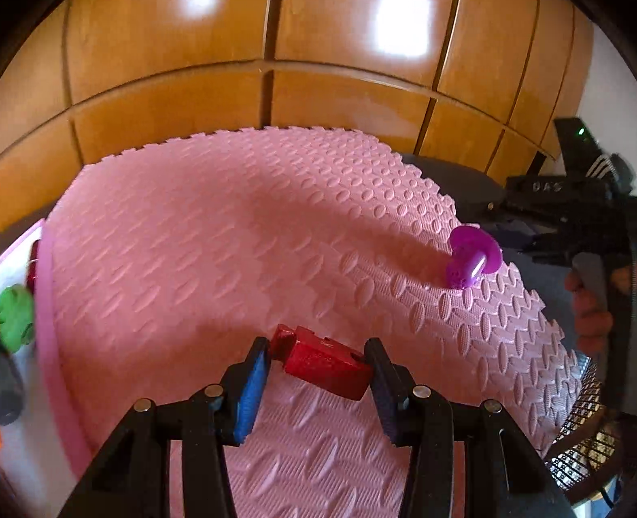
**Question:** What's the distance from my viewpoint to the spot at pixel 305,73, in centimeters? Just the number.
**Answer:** 36.5

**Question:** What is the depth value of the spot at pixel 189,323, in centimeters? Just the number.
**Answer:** 14.0

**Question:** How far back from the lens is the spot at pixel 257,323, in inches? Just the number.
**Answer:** 5.9

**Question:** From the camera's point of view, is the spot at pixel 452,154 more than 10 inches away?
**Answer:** yep

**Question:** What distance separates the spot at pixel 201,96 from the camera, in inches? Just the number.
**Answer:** 13.0

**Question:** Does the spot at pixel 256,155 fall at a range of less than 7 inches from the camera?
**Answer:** nope

